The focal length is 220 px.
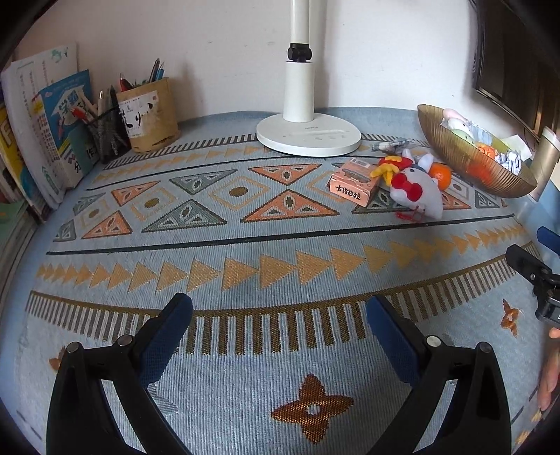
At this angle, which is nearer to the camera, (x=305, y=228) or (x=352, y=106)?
(x=305, y=228)

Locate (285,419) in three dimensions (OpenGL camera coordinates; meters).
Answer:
(0.004, -0.097, -0.082)

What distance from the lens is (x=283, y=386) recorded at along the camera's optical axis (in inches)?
3.75

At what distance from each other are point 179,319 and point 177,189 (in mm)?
166

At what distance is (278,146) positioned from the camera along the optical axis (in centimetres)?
24.9

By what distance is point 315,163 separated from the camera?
0.240 meters

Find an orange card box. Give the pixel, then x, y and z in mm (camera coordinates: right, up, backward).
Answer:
[353, 184], at (68, 44, -182)

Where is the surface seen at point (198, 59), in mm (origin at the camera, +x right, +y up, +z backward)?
(-134, 298, -260)

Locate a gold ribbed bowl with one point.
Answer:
(466, 157)

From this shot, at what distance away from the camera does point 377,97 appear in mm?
328

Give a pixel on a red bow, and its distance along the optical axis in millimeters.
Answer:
(417,194), 158 millimeters

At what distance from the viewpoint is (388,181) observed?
0.182 metres

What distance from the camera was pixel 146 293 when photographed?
0.133 metres

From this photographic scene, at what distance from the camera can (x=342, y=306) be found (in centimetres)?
12.6

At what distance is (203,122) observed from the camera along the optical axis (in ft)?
1.129

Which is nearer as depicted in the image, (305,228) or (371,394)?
(371,394)

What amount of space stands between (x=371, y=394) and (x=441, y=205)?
17.0 centimetres

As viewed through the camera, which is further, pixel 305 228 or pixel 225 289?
pixel 305 228

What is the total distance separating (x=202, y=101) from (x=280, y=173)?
0.245 meters

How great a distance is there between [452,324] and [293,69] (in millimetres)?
339
